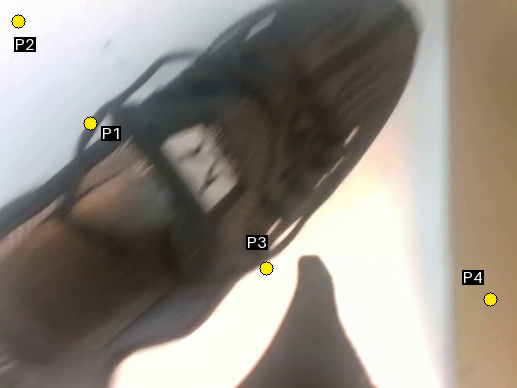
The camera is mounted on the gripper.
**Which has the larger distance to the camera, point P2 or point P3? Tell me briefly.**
For point P2 versus point P3, the deeper object is point P3.

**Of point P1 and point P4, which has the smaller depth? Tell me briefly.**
Of point P1 and point P4, the lower depth value goes to point P1.

